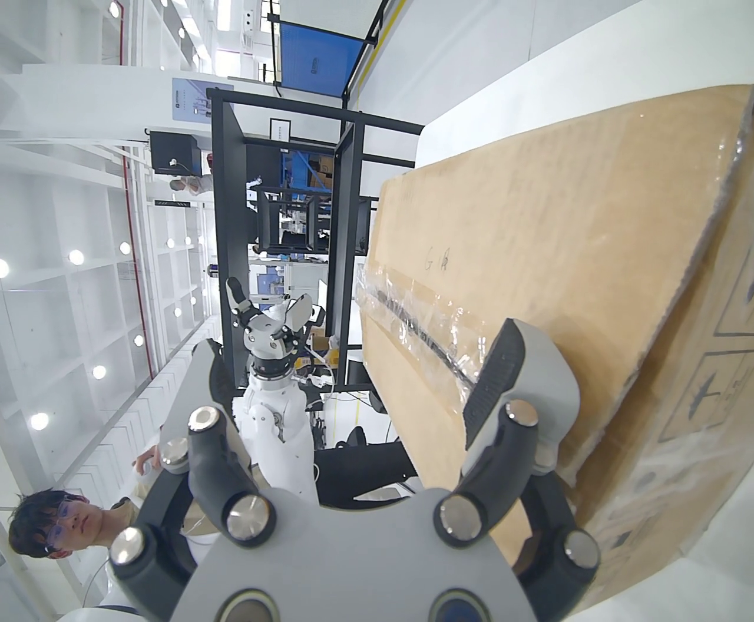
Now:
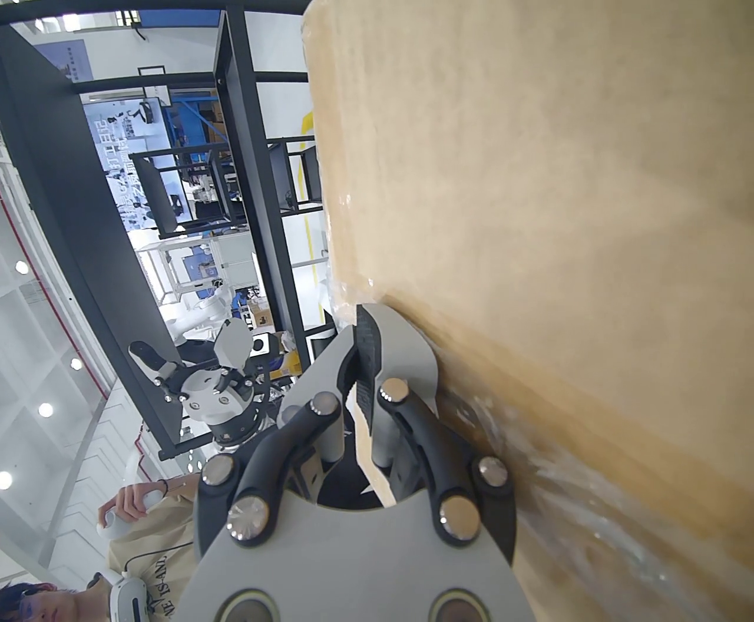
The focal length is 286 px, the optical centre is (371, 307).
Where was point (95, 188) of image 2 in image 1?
[242, 205]
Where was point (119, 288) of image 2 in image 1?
[238, 271]
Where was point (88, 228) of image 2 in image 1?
[235, 229]
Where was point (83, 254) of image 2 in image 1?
[231, 242]
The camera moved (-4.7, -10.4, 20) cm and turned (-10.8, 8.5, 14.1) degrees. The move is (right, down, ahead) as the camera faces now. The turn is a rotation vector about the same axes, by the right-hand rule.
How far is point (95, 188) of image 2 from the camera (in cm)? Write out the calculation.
In image 1: (242, 205)
Lens distortion: too large to triangulate
Depth by eye ~ 54.4 cm
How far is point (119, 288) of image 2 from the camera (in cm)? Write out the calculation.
In image 1: (238, 271)
Lens distortion: too large to triangulate
Depth by eye ~ 55.0 cm
